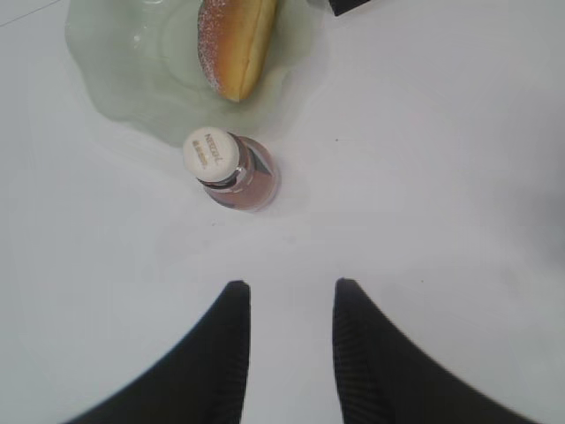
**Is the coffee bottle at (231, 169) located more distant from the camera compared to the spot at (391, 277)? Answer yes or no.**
No

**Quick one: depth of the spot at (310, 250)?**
Approximately 40.4cm

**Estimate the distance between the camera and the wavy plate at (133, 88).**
Approximately 40.4cm

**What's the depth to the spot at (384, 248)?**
Approximately 39.8cm

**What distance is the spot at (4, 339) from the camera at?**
Approximately 42.9cm

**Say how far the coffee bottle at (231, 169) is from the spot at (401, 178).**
Approximately 20.1cm

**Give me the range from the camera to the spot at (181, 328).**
Approximately 41.2cm

